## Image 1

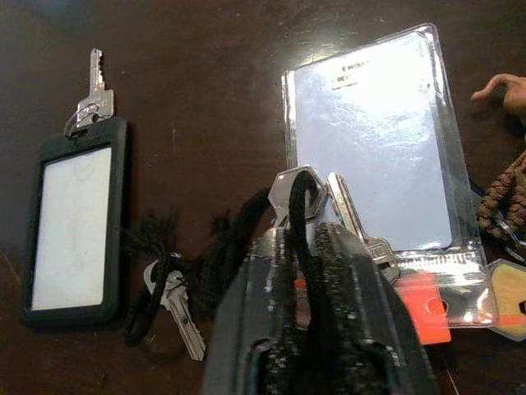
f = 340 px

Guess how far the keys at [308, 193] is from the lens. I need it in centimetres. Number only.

12.5

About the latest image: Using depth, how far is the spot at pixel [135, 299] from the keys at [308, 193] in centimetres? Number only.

9.2

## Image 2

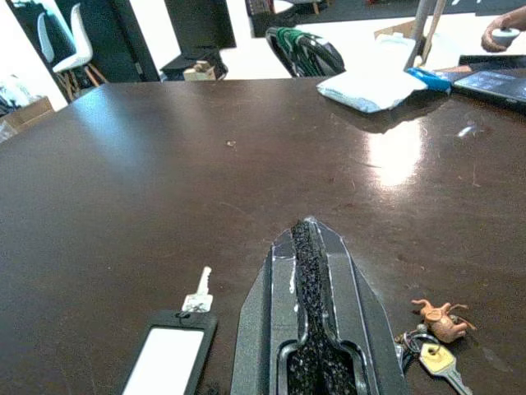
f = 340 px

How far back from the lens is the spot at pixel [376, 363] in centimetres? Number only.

6.3

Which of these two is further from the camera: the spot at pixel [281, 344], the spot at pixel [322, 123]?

spot at pixel [322, 123]

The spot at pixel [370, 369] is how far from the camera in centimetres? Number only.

6.1

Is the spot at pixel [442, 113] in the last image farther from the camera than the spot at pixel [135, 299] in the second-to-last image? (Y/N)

Y.

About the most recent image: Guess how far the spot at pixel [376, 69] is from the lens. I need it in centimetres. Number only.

54.6

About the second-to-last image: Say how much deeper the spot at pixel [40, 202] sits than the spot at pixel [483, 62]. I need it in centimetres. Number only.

6.9

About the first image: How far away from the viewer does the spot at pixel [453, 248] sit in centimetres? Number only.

10.7

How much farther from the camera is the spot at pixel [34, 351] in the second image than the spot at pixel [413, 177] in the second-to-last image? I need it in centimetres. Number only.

18.1

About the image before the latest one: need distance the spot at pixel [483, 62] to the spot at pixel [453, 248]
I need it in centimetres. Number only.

6.8

